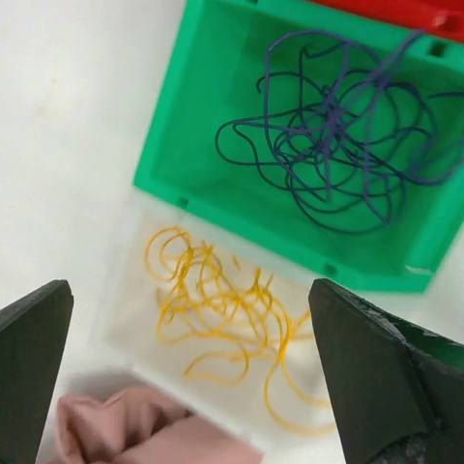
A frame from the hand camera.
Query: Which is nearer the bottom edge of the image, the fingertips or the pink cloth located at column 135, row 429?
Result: the pink cloth located at column 135, row 429
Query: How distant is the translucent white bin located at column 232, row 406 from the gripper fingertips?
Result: 6.0 in
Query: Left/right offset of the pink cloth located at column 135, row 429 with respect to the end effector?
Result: 2.1 in to the left
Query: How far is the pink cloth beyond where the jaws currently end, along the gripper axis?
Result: 0.9 in
